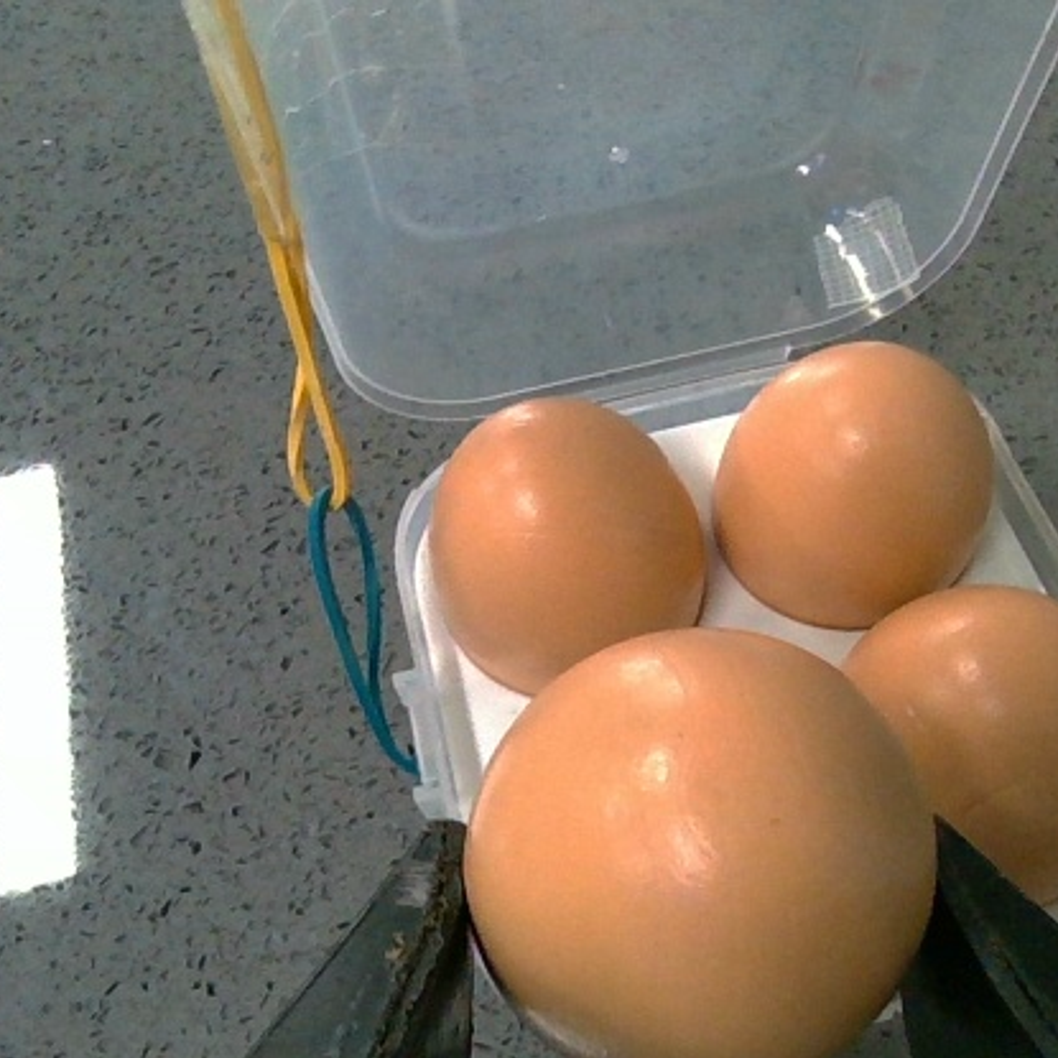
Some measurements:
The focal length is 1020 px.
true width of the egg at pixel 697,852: 4 cm.
